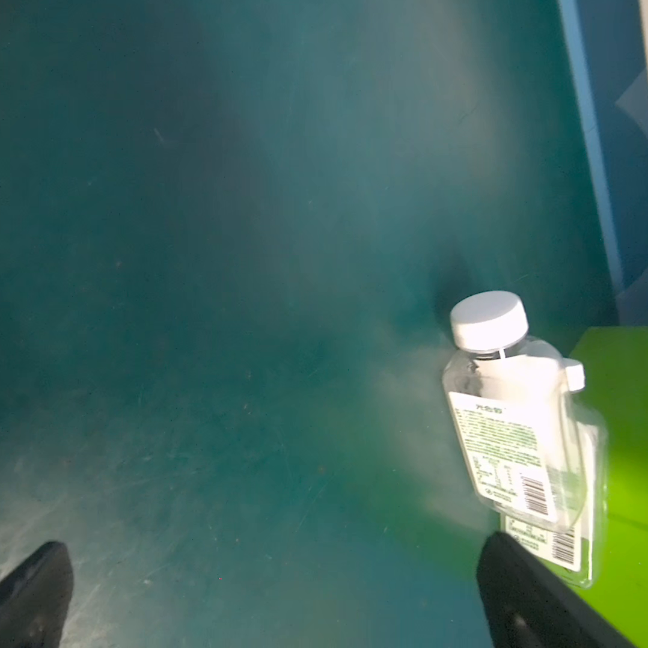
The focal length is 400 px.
Q1. In the camera's view, which direction should the gripper travel to get farther from the bottle @ x=505, y=375, right or left?
A1. Left

Q2. Suppose the bottle @ x=505, y=375 and a cup placed at the exact middle of the image trade positions. Which way does the cup travel, left or right?
A2. Right

Q3. If the gripper moved sideways into the white cap @ x=490, y=321, which side of the gripper, right or left, would trail behind the contact, as the camera sees it?
A3. Left

